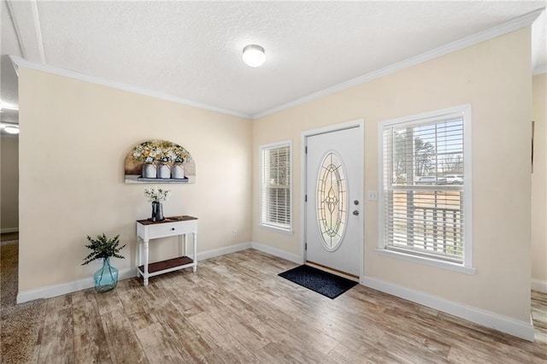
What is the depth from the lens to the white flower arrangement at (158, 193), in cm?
333.5
